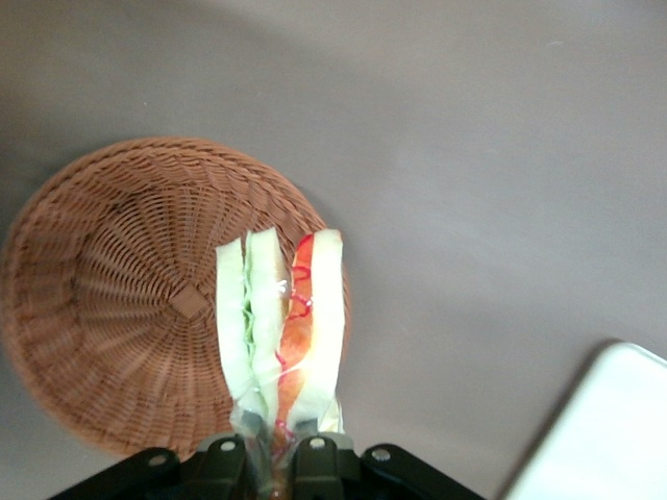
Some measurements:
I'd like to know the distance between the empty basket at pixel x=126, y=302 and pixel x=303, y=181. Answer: 7.5 inches
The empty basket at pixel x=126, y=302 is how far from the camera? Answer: 14.1 inches
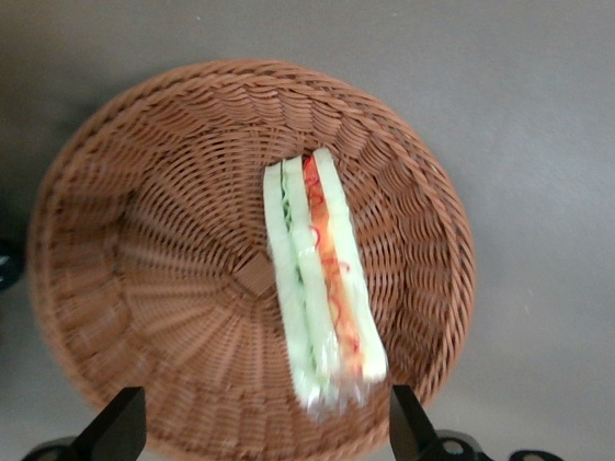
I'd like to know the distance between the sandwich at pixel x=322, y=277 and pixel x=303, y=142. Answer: 3.8 inches
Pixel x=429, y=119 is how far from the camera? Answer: 11.3 inches
